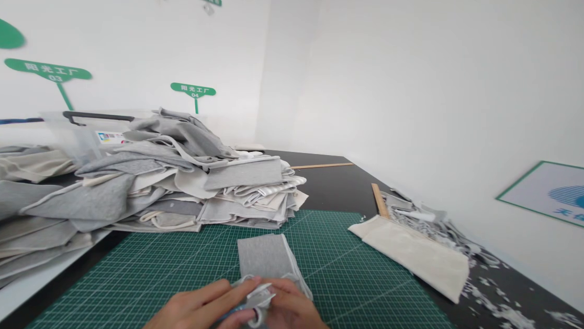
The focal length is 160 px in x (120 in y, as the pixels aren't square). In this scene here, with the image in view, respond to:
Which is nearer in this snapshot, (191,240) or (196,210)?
(191,240)

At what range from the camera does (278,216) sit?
40.1cm

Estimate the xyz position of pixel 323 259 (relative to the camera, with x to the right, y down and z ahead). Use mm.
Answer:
(68, 277, 357)

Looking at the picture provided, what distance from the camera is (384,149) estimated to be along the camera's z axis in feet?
4.204

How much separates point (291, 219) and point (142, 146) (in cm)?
45.0

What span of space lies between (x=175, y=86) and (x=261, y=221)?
4.926 feet

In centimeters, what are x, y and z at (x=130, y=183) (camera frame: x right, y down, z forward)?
(-35.3, 5.4, 31.7)

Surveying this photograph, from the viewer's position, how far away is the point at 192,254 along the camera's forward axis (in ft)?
1.019

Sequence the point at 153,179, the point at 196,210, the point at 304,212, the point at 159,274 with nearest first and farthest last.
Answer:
the point at 159,274 < the point at 153,179 < the point at 196,210 < the point at 304,212

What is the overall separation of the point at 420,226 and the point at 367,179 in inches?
16.19

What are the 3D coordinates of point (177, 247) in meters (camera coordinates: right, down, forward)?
(-0.247, 0.238, 0.318)

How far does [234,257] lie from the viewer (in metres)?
0.319

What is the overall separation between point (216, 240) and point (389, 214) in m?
0.549

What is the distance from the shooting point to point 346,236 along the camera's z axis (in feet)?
1.438

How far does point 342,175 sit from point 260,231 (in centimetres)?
64.4

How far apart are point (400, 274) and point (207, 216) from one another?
46.0 centimetres

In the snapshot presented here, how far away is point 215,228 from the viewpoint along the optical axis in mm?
385

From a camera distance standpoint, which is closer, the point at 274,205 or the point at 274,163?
the point at 274,205

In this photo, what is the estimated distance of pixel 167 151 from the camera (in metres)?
0.358

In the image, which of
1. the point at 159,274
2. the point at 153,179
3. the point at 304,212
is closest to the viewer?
the point at 159,274

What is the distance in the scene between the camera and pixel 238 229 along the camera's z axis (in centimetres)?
39.6

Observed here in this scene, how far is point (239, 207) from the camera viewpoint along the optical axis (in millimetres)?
387
